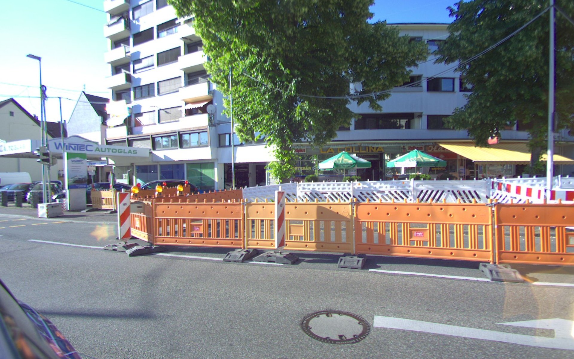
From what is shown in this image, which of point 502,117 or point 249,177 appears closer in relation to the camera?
point 502,117

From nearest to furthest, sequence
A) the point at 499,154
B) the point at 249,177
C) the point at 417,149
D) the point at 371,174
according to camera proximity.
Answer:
1. the point at 499,154
2. the point at 417,149
3. the point at 371,174
4. the point at 249,177

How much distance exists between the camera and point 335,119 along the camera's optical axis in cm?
1316

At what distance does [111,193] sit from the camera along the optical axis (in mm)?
15085

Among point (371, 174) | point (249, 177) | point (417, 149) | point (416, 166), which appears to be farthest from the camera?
point (249, 177)

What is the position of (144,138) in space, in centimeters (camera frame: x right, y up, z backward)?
(-1333, 381, -2887)

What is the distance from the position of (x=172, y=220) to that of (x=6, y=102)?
171 feet

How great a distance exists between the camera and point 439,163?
16603 mm

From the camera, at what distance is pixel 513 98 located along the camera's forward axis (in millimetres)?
11370

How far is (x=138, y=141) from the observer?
29654 millimetres

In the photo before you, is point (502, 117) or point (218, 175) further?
point (218, 175)

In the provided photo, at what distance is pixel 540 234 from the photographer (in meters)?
4.50

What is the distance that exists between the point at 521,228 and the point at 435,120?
1938 centimetres

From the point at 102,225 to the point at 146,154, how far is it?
17870 millimetres

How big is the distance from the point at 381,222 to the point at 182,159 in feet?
78.3

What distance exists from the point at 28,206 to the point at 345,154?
21.9m

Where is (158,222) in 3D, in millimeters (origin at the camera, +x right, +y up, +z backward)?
(-2724, -937, -6535)

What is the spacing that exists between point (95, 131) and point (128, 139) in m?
29.7

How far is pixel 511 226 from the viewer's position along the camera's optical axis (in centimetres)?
460

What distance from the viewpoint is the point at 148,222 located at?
22.1 feet

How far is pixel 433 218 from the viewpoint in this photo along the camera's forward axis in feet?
16.3

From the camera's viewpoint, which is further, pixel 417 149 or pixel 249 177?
pixel 249 177

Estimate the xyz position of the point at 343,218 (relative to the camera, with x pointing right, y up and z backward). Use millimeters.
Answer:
(1104, -709, -5450)
